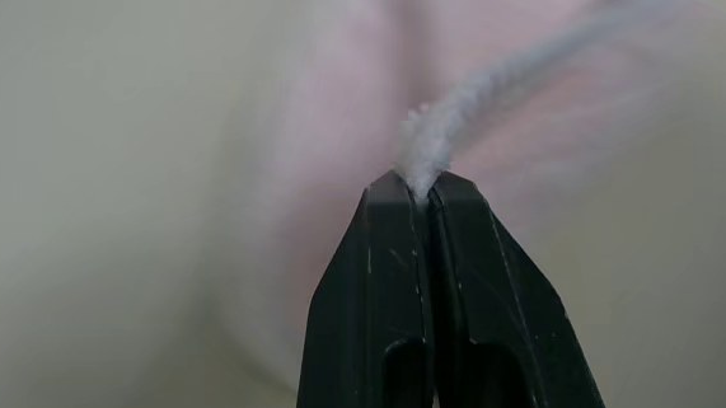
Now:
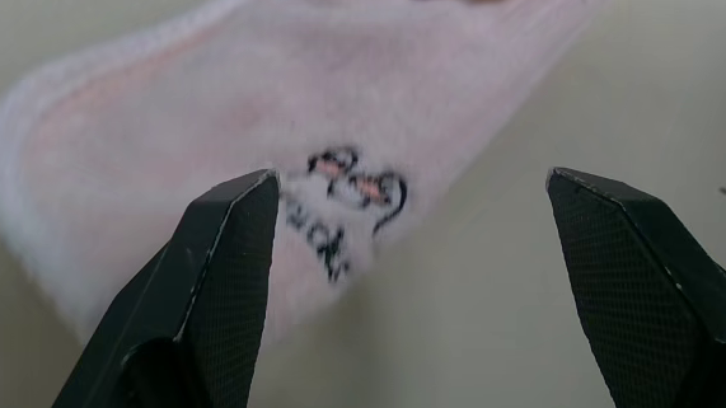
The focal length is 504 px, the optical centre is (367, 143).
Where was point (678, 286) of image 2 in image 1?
on the gripper
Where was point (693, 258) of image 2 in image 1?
on the gripper
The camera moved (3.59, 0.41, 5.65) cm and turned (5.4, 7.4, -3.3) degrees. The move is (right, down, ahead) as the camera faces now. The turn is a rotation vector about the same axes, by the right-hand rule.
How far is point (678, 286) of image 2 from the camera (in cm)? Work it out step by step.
Same point in image 1: it moves with the camera, so can't triangulate
Depth by eye ≈ 6.2 cm
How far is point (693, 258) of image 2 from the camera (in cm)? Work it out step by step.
Same point in image 1: it moves with the camera, so can't triangulate
Depth by eye ≈ 6.6 cm
